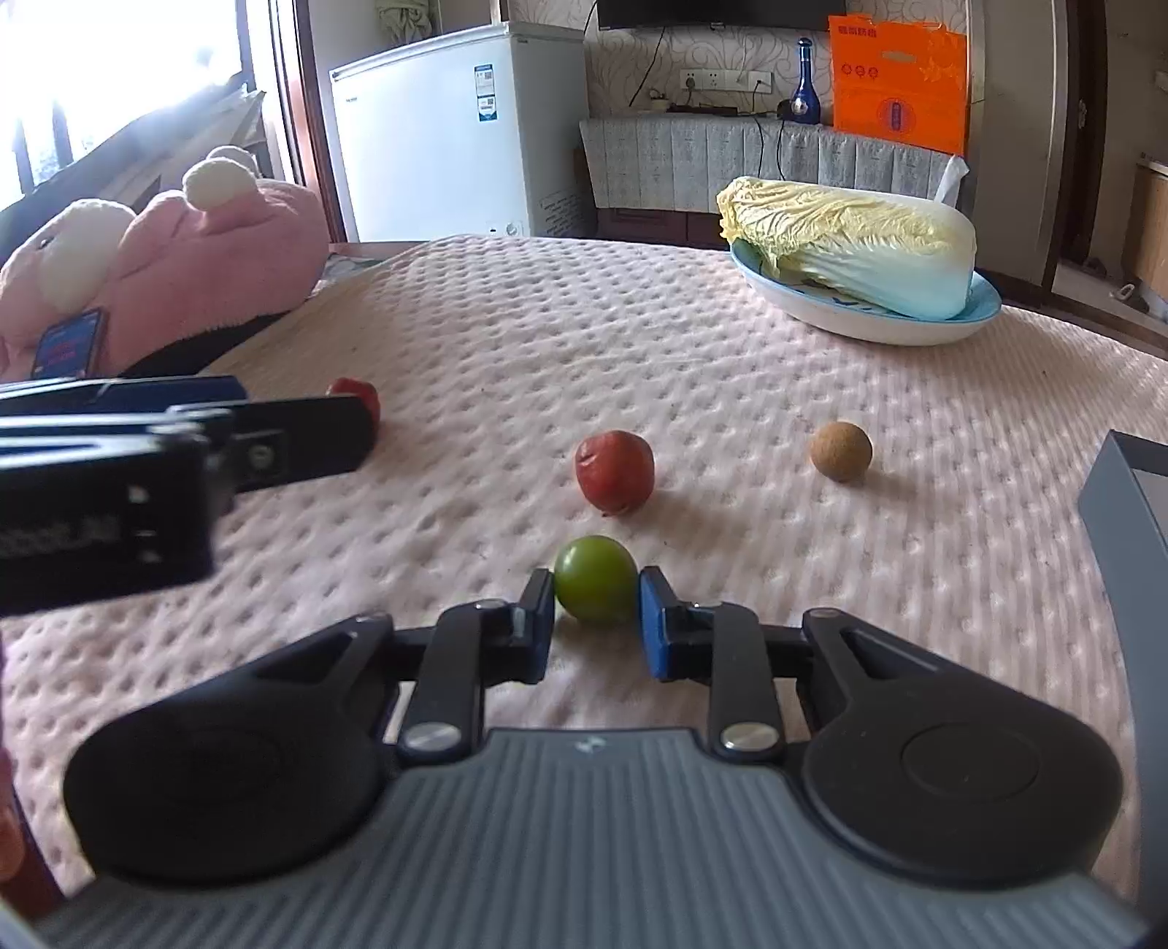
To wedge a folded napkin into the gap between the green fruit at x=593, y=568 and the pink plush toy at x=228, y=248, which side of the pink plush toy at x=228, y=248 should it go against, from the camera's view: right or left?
right
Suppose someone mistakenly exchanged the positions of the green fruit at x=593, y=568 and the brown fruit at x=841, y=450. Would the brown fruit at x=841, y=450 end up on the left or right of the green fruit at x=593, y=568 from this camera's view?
left
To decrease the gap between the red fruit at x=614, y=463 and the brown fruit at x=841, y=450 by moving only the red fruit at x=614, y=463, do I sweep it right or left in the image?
right
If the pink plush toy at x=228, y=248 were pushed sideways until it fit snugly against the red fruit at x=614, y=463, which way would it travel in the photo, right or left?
right
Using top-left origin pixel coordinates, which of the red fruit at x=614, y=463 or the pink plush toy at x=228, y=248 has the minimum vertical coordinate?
the pink plush toy
